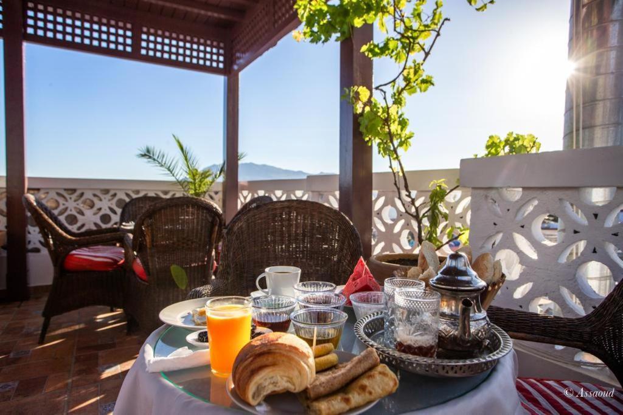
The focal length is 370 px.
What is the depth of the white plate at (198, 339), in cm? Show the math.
Endpoints: (185, 338), (207, 338)
Real size ≈ 4.8 cm
Size in the image = 207 − 185 = 22 px
Depth = focal length × real size / size in the image = 370 × 4.8 / 22 = 80.7 cm
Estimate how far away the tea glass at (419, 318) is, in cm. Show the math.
Endpoints: (418, 289), (416, 355)
Real size ≈ 12.8 cm
Size in the image = √((418 − 416)² + (355 − 289)²) = 66 px
Depth = focal length × real size / size in the image = 370 × 12.8 / 66 = 71.8 cm
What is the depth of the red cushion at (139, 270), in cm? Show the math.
Endpoints: (135, 258), (146, 281)
Real size ≈ 20.2 cm
Size in the image = √((146 − 135)² + (281 − 258)²) = 25 px
Depth = focal length × real size / size in the image = 370 × 20.2 / 25 = 299.0 cm
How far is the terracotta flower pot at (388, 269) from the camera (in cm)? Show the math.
Endpoints: (374, 277), (418, 254)
Real size ≈ 29.2 cm
Size in the image = √((418 − 374)² + (277 − 254)²) = 50 px
Depth = focal length × real size / size in the image = 370 × 29.2 / 50 = 216.1 cm
